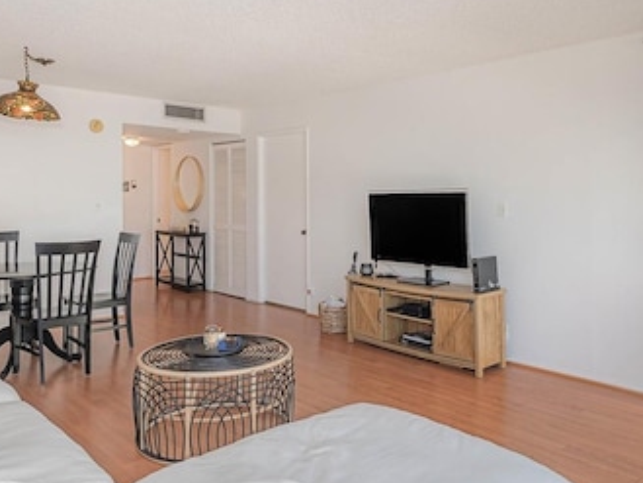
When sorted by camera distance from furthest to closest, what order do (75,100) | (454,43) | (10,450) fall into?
(75,100) > (454,43) > (10,450)

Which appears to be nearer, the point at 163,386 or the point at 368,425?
the point at 368,425

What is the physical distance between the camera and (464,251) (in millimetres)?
4238

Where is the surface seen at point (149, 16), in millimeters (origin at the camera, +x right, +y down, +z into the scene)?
(-1011, -1337, 3277)

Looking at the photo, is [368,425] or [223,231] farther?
[223,231]

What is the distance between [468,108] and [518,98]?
0.45 meters

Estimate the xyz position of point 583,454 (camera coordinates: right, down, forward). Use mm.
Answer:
(1294, 1040, 2769)

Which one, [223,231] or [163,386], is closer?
[163,386]

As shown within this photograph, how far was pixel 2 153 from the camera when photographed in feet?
17.1

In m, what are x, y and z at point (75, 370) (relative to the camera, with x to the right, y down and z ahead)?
(-1.80, 0.93, 4.27)

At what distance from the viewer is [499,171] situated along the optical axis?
425 centimetres

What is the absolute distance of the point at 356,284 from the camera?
4923 mm

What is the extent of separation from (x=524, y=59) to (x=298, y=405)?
2.92m

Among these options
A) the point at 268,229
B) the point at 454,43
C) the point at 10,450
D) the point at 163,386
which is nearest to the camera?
the point at 10,450

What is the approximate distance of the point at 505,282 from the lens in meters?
4.30

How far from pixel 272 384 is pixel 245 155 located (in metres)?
4.38

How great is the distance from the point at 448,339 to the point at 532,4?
2359mm

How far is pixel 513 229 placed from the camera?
13.8 ft

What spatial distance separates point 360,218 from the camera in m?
5.41

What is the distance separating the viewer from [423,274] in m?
4.85

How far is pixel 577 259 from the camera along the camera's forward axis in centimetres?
386

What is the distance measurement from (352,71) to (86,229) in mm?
3129

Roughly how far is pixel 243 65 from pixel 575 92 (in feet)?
8.34
